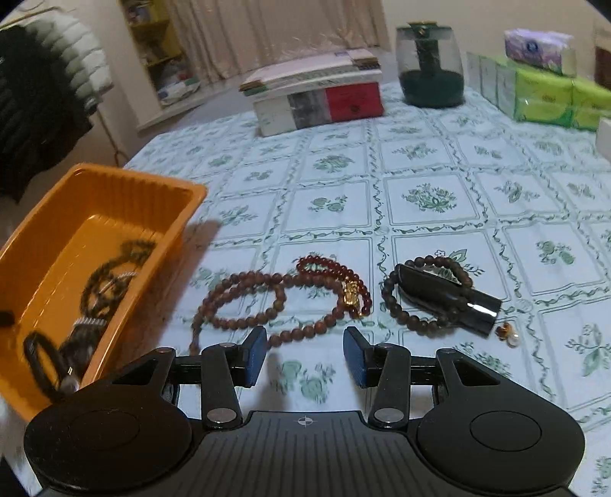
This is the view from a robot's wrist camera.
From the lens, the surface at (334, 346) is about 17.5 cm away.
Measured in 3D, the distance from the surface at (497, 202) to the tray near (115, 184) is 40.7 cm.
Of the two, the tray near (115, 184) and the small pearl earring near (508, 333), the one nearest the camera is the small pearl earring.
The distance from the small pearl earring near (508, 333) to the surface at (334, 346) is 11.4 cm.
